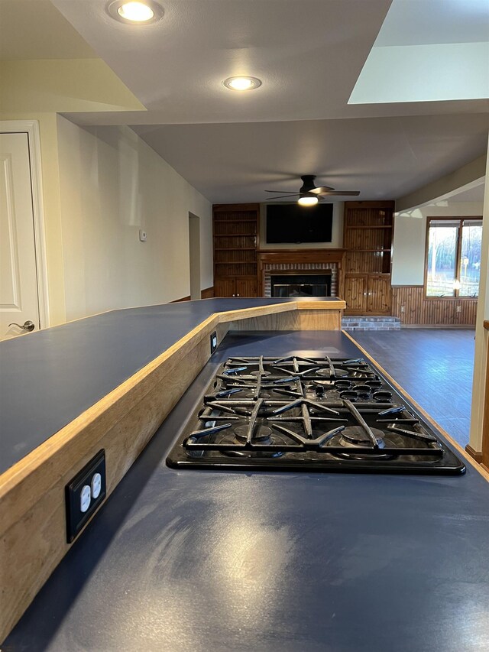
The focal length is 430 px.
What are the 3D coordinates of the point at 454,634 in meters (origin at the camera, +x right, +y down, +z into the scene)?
(0.23, 0.34, 0.47)

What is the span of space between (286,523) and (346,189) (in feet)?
24.0

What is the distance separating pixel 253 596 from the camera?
0.53 m

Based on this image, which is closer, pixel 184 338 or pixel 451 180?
pixel 184 338

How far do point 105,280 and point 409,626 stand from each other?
10.3 feet

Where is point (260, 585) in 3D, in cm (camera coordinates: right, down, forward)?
(2, 33, 54)

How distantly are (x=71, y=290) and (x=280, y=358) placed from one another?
165 cm

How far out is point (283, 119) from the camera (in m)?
2.86

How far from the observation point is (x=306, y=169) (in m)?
5.68

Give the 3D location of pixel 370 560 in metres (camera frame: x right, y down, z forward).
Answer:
(0.17, 0.32, 0.59)

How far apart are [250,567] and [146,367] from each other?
50 cm

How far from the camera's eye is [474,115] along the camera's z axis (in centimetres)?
364

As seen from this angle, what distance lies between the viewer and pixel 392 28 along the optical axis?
7.64 feet

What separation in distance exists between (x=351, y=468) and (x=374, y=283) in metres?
8.45

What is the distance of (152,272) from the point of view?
4.38 meters

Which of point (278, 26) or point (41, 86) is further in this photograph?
point (41, 86)

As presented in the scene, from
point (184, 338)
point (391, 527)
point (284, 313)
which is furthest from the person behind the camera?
point (284, 313)

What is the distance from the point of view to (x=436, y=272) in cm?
877

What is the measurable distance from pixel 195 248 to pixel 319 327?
15.6ft

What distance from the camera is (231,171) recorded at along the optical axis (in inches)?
227

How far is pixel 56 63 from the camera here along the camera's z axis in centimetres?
260

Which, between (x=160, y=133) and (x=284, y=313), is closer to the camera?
(x=284, y=313)

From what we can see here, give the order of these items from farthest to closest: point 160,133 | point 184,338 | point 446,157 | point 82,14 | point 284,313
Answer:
1. point 446,157
2. point 160,133
3. point 284,313
4. point 82,14
5. point 184,338
